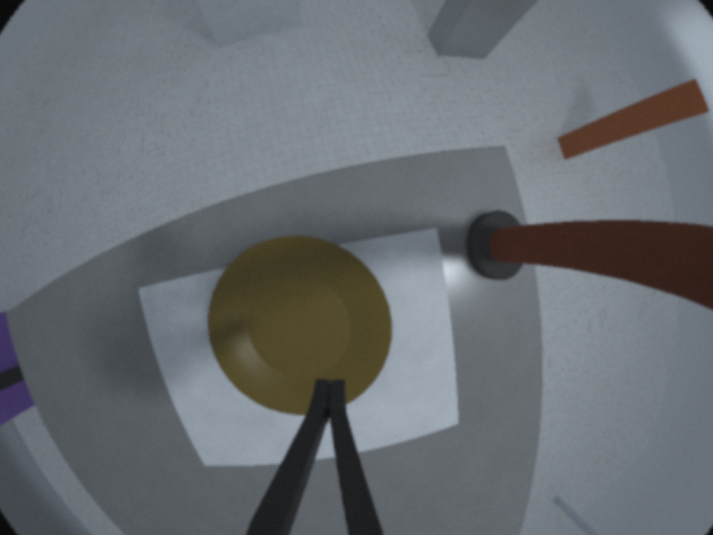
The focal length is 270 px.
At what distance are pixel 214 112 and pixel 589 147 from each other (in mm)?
2236

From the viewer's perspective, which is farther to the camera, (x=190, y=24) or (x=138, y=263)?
(x=190, y=24)

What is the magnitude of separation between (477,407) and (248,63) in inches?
70.18

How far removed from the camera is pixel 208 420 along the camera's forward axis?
289 millimetres

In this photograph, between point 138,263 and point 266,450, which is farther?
point 266,450

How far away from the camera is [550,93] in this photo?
1372 millimetres

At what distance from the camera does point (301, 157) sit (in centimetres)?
120.7

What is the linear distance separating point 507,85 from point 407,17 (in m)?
0.821

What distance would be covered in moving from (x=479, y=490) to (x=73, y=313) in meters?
0.776

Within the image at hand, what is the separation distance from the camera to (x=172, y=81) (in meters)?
1.090

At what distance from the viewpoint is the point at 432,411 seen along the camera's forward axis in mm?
323

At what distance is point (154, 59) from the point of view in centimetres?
105.4

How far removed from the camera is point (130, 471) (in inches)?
10.69

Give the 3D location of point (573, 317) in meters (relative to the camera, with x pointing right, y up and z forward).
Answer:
(1.518, -0.345, 1.437)

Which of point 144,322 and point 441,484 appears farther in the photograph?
point 441,484

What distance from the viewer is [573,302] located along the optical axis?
4.694ft

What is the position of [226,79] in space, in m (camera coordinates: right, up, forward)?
(-0.735, 1.055, 1.136)
